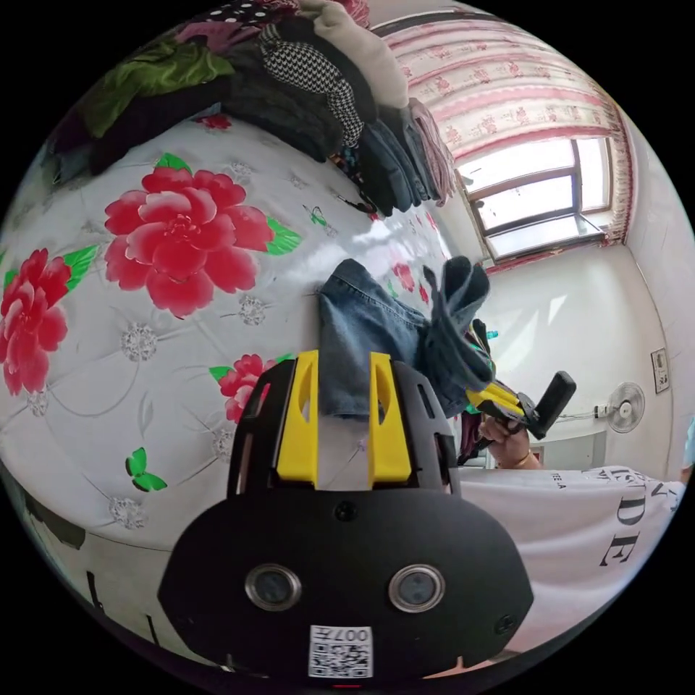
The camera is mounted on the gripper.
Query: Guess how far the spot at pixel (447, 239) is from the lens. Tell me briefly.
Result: The estimated depth of the spot at pixel (447, 239) from the camera is 190.1 cm.
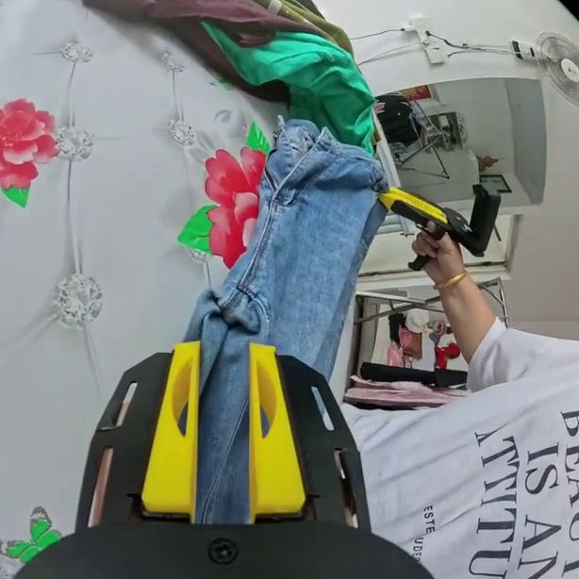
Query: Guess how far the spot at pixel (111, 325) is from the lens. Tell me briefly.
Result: The estimated depth of the spot at pixel (111, 325) from the camera is 14.7 cm.
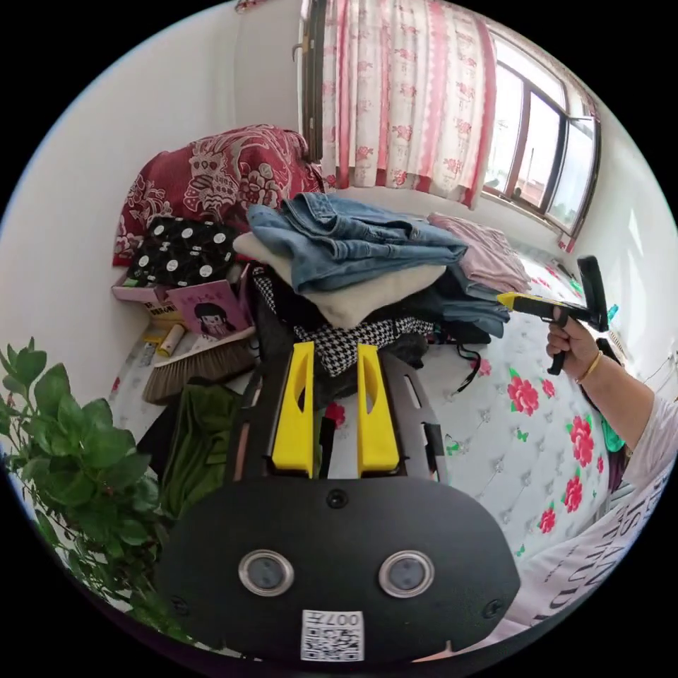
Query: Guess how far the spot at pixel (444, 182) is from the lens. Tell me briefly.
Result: The estimated depth of the spot at pixel (444, 182) from the camera is 102.1 cm.
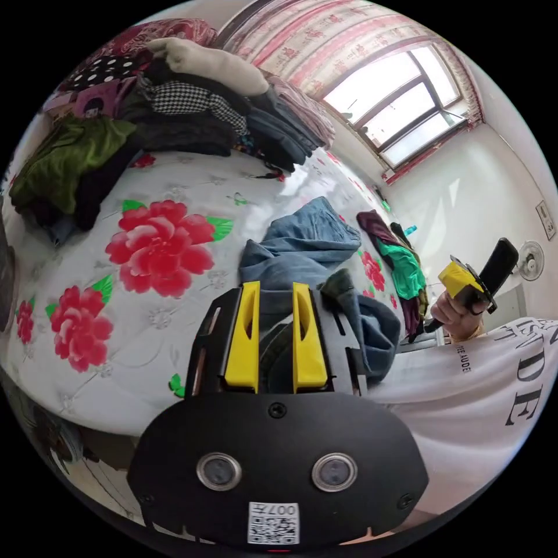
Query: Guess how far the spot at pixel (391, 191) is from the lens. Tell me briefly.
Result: The estimated depth of the spot at pixel (391, 191) from the camera is 206.2 cm.
